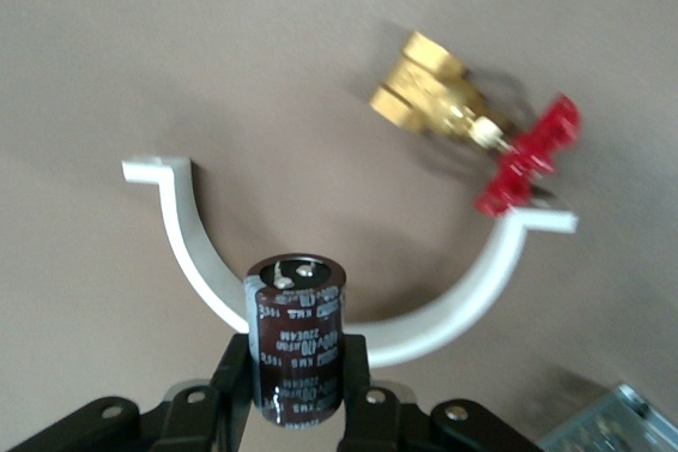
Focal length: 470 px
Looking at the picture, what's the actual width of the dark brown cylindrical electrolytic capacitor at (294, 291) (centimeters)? It's about 2.8 cm across.
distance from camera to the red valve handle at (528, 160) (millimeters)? I'd estimate 158 mm.
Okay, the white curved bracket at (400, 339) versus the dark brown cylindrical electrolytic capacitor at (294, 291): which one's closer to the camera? The dark brown cylindrical electrolytic capacitor, it seems.
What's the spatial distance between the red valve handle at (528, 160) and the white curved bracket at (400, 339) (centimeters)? It's about 10.5 cm.
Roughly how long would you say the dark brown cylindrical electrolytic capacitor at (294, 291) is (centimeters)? Looks like 5.2 cm.
